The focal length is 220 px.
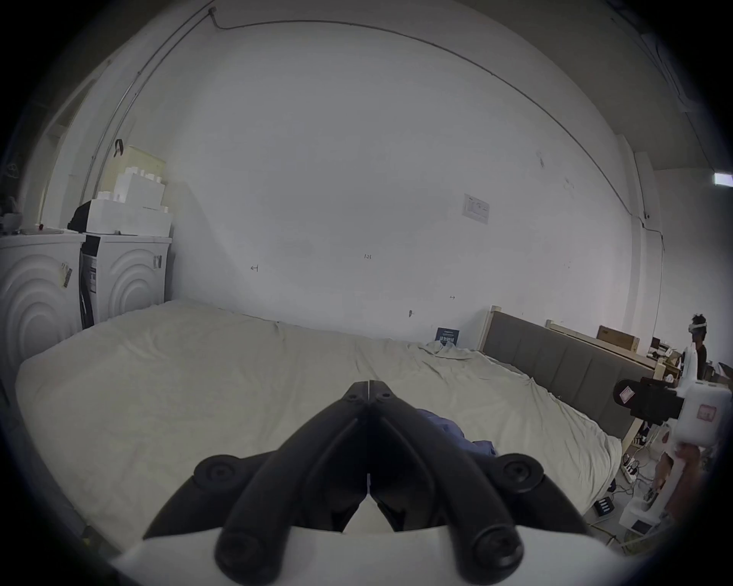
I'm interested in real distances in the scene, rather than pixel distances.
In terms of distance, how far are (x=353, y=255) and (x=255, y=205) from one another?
673mm

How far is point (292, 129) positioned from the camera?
106.6 centimetres

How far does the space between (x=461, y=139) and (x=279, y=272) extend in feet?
5.117

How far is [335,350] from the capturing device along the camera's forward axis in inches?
36.61

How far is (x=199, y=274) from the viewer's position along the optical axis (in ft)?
3.642

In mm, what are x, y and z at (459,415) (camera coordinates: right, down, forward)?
(299, 392, 587)

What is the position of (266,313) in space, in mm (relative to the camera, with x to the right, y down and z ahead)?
(-599, 119, 1206)

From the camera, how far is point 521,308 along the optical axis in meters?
1.486

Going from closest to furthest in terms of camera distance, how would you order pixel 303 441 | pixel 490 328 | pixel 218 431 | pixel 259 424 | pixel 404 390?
pixel 303 441
pixel 218 431
pixel 259 424
pixel 404 390
pixel 490 328

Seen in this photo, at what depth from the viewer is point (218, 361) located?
568mm

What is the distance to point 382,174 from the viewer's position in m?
1.195

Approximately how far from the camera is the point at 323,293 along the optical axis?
1.244m

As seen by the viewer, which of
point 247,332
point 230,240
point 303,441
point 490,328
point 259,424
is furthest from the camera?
point 490,328

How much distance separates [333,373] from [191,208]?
135.7 centimetres

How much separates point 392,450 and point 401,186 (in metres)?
1.376

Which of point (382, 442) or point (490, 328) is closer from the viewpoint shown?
point (382, 442)

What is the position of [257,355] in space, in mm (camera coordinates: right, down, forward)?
(-389, 222, 695)

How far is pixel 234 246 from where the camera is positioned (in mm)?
1128

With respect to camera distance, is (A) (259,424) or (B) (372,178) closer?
(A) (259,424)

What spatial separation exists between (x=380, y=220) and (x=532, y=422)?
124.5 centimetres

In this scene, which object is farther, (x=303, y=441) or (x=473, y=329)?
(x=473, y=329)

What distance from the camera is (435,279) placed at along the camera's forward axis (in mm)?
1336

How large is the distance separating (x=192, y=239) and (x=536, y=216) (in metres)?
2.598
